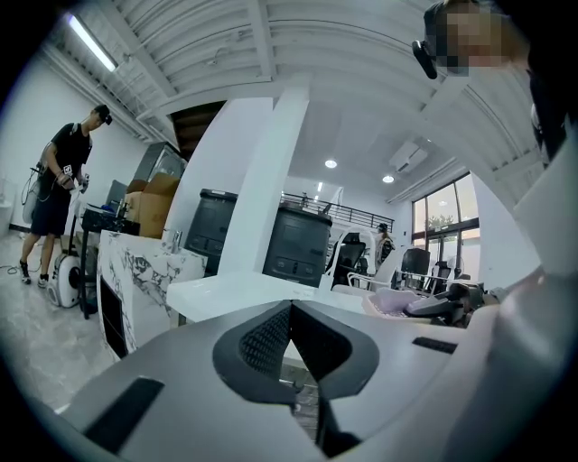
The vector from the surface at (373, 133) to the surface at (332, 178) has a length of 2.80 m.
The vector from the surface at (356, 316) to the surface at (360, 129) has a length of 5.80 m.
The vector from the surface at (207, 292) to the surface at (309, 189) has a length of 6.63 m.
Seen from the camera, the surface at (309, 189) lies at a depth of 6.45 m.
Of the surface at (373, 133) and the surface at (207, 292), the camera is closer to the surface at (207, 292).
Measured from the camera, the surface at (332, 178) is 6.23 m away.
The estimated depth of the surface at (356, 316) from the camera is 0.08 m.
